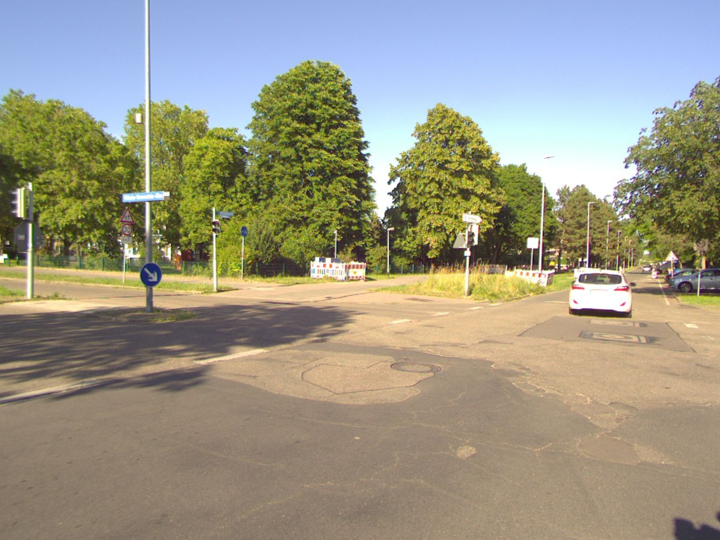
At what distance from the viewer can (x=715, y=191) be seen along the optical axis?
23598 millimetres

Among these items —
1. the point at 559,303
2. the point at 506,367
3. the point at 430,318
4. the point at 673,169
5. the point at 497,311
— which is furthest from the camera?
the point at 673,169

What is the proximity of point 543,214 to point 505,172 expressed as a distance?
24.1 ft

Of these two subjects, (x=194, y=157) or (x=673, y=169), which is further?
(x=194, y=157)

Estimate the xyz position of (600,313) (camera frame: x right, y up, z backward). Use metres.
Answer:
(7.19, -1.26, -15.85)

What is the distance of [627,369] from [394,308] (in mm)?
7635

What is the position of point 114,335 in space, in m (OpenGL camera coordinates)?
(-4.15, -1.07, -8.16)

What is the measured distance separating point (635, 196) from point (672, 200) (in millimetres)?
4430

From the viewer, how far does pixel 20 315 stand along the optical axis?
1023 centimetres

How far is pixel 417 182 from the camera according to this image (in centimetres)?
5641

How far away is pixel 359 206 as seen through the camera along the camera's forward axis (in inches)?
1682

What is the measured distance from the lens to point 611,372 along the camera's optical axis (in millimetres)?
7229

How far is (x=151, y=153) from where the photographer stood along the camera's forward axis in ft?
180

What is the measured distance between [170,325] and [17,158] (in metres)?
37.2

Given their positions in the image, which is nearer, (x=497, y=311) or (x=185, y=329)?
(x=185, y=329)

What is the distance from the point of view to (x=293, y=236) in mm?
35375

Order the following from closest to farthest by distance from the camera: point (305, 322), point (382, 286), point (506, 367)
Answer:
point (506, 367) < point (305, 322) < point (382, 286)

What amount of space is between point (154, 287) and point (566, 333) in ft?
49.1

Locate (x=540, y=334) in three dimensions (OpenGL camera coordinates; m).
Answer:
(3.63, -1.27, -10.58)

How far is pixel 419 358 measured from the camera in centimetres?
737

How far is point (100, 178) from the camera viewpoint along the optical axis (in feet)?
114

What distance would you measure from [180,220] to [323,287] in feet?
76.4

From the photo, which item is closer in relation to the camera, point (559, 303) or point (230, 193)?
point (559, 303)
